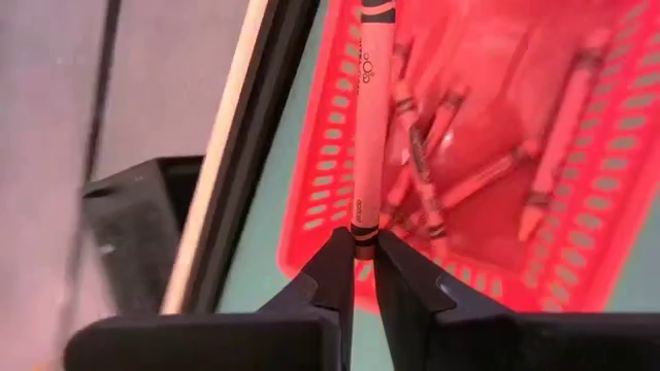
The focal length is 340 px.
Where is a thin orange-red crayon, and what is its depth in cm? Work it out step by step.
Location: (590, 57)
Opposite edges: (522, 239), (601, 29)
Apparent size = √((601 − 522)² + (239 − 29)²) = 224 px
Physical size ≈ 9.9 cm
Distance from the camera = focal length × physical size / apparent size = 340 × 9.9 / 224 = 15.0 cm
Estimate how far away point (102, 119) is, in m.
1.410
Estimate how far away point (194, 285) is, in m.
0.234
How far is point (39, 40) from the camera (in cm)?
150.7
